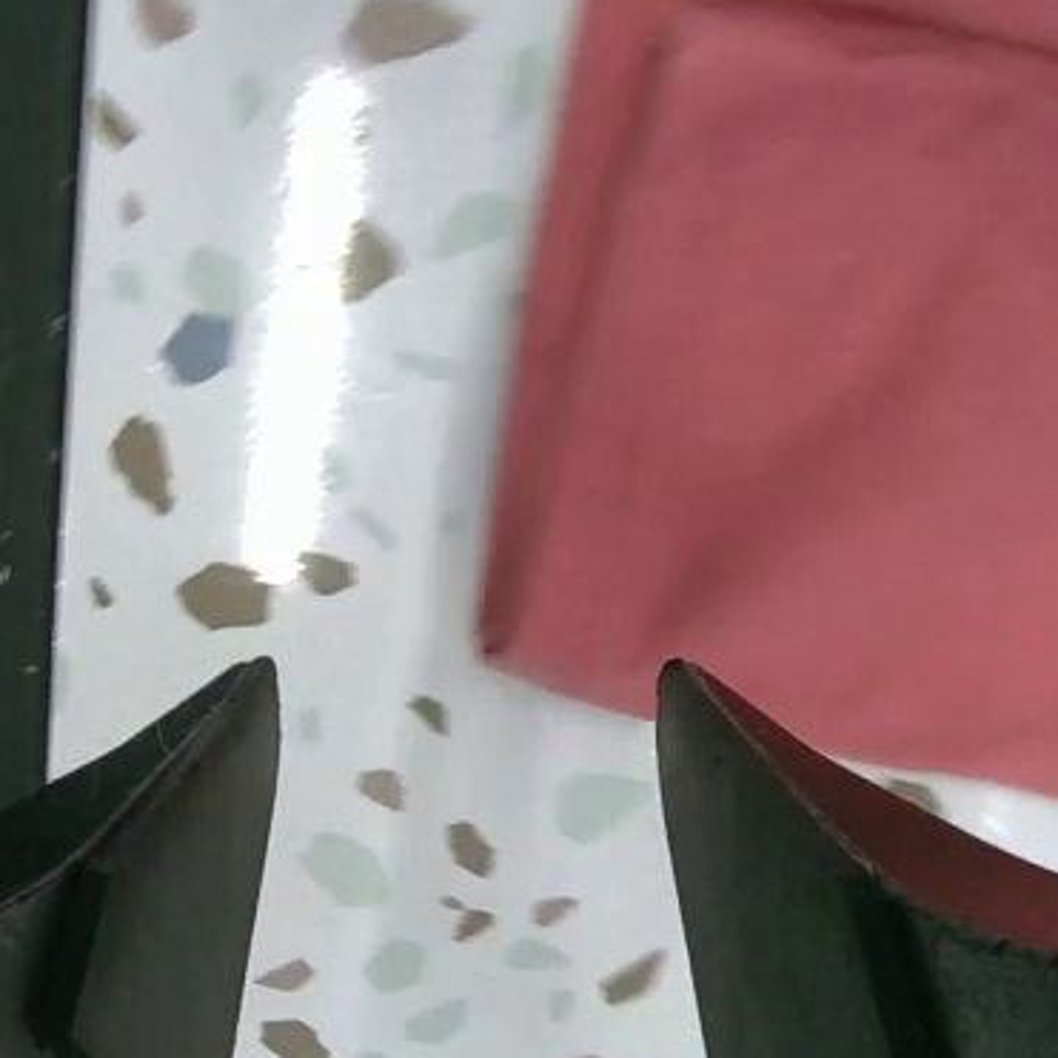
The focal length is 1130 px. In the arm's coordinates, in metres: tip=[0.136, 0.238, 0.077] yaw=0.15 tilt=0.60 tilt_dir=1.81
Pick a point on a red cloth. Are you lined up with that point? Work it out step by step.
Red cloth: at (936, 417)
Spot straight below the gripper: (489, 546)
Offset right in the picture ≈ 0.083 m
Offset up in the picture ≈ 0.027 m
Picture right, in the arm's axes = (cos(yaw), sin(yaw)) = (cos(0.15), sin(0.15)) = (0.989, 0.149)
Picture up, in the arm's axes = (-sin(yaw), cos(yaw)) = (-0.149, 0.989)
Move = offset right × picture right + offset up × picture up = 0.083 × (0.989, 0.149) + 0.027 × (-0.149, 0.989) = (0.078, 0.039) m
Goal = tip + move = (0.136, 0.238) + (0.078, 0.039) = (0.214, 0.277) m
Distance to move = √(0.078² + 0.039²) = 0.087 m
Lined up (within 0.02 m)? 0.087 ≥ 0.02, so no
